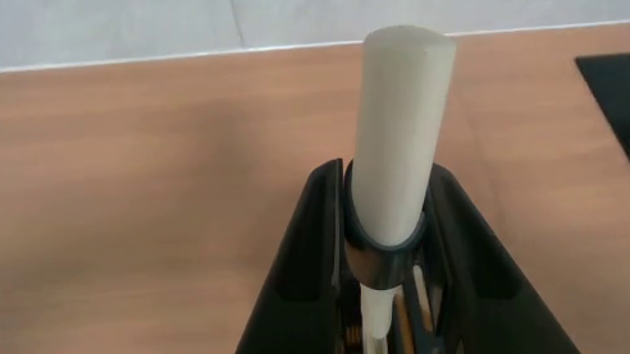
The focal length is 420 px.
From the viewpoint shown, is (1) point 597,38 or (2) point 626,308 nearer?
(2) point 626,308

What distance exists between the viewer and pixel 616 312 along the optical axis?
396 mm

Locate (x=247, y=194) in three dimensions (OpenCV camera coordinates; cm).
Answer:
(-8.3, 2.3, 53.5)

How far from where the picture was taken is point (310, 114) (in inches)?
23.63

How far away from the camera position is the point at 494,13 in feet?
2.005

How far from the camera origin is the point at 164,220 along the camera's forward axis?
20.35 inches

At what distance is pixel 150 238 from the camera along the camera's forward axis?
0.504 metres

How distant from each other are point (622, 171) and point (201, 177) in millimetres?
528

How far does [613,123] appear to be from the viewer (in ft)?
1.688

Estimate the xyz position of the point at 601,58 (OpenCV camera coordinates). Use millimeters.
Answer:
(414, -173, 571)

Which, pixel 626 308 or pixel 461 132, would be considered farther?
pixel 461 132

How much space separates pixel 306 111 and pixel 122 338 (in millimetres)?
361

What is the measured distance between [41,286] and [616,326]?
61.3cm

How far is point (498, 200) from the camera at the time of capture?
47.0 centimetres

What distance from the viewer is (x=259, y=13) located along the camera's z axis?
0.615 m

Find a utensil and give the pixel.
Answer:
(403, 125)

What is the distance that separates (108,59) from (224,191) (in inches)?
11.88
